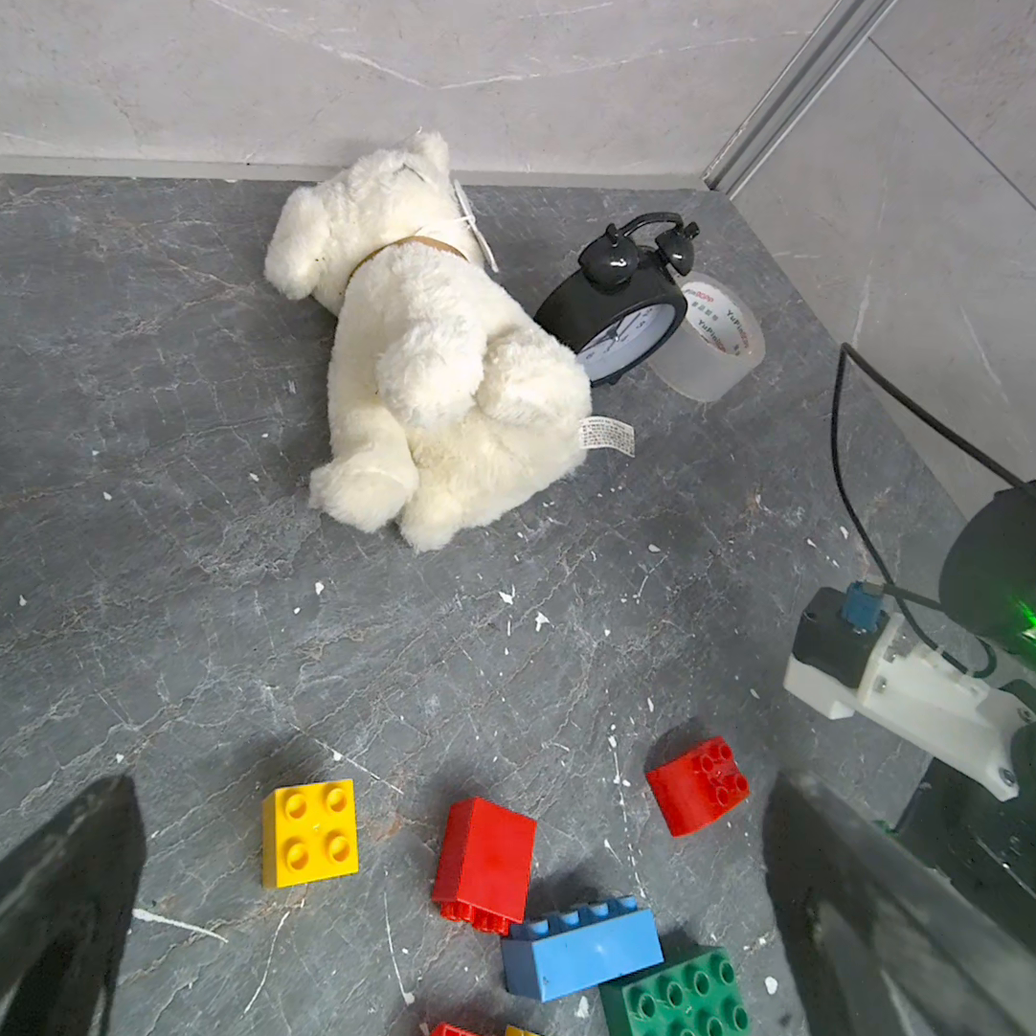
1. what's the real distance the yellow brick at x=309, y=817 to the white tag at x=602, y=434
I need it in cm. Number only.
22.7
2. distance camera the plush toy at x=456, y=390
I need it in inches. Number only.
11.4
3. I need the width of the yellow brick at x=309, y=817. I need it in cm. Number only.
3.5
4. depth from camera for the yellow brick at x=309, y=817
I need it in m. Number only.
0.255
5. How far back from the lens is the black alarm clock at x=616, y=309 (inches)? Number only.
16.4
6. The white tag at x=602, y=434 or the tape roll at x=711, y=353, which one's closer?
white tag
